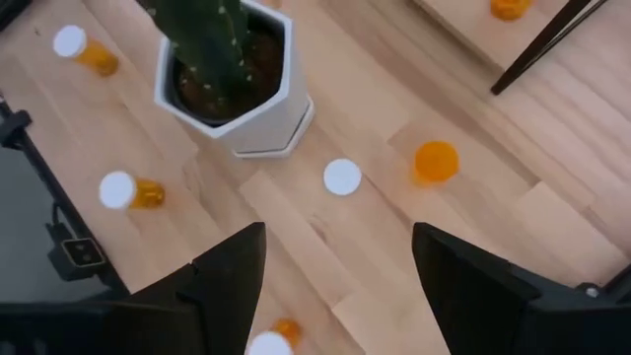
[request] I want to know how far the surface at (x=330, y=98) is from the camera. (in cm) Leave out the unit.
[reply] 41.3
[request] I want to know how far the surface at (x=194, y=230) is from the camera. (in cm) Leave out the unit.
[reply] 41.9
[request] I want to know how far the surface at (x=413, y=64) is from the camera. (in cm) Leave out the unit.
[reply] 40.0
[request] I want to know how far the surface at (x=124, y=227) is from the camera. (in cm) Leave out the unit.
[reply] 43.8
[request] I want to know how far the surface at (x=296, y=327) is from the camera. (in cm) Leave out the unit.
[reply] 37.7
